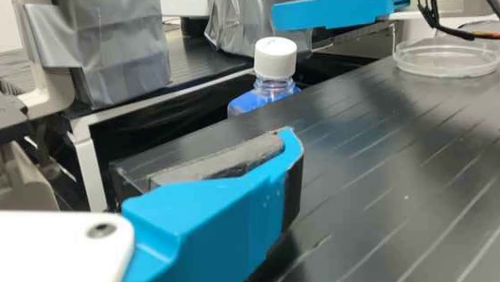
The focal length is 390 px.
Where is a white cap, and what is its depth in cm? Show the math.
Location: (275, 52)
Edges: (254, 58), (296, 58)
Apparent size = 296 − 254 = 42 px
Actual size ≈ 3.8 cm
Depth = focal length × actual size / apparent size = 390 × 3.8 / 42 = 35.3 cm
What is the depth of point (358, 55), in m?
0.77
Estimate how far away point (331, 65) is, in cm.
80.1
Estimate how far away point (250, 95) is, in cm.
37.4
